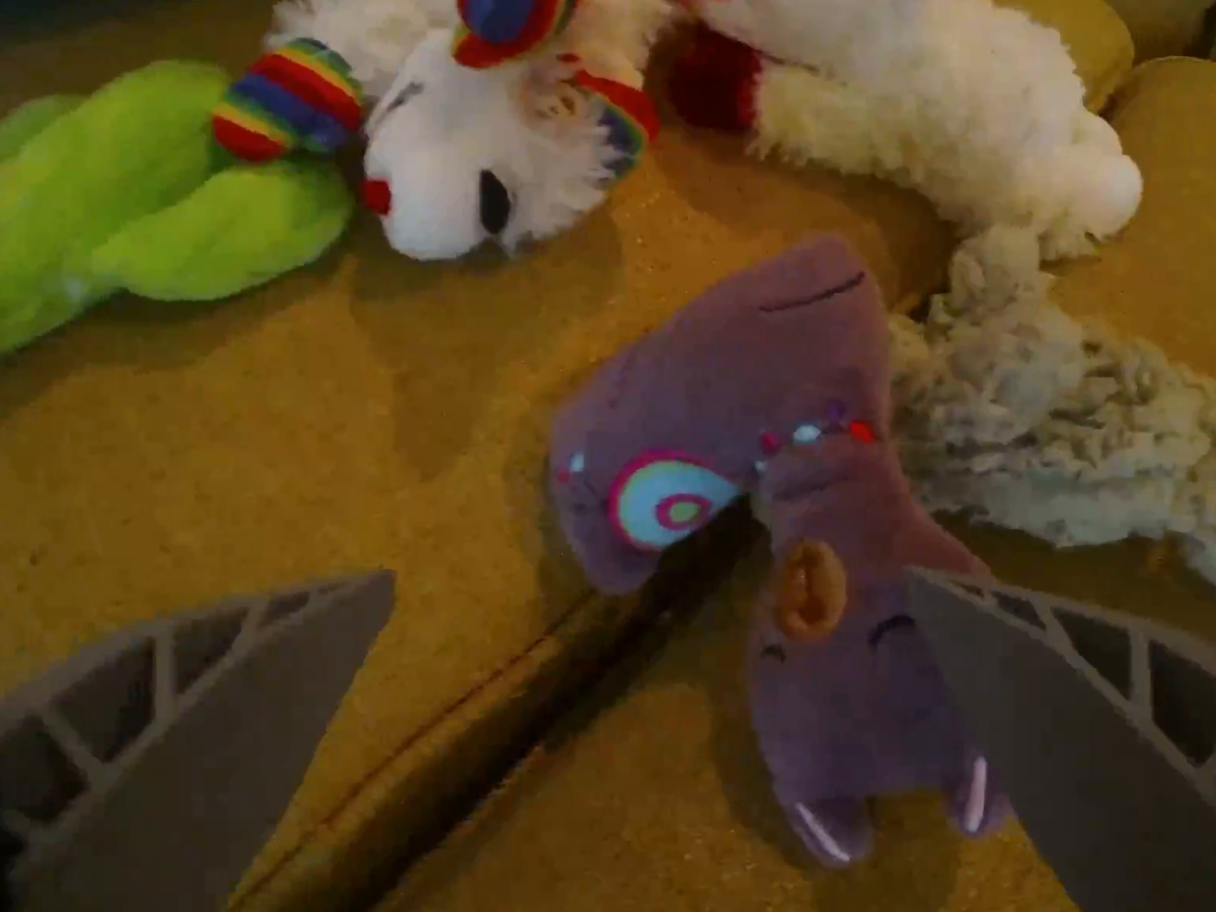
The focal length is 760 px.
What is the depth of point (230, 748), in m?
0.071
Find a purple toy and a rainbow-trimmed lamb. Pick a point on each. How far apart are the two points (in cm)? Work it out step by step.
Purple toy: pixel (747, 430), depth ≈ 13.7 cm
Rainbow-trimmed lamb: pixel (467, 149), depth ≈ 16.3 cm
Gap in the image plane ≈ 8.3 cm
Depth gap = 16.3 - 13.7 = 2.6 cm
Straight-line distance = √(gap in the image plane² + depth gap²) = √(8.3² + 2.6²) = 8.7 cm
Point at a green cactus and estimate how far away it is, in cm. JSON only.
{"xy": [99, 224], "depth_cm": 15.0}
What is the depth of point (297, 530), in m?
0.157
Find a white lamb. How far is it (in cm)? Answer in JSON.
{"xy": [889, 75], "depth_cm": 20.9}
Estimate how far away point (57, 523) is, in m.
0.143
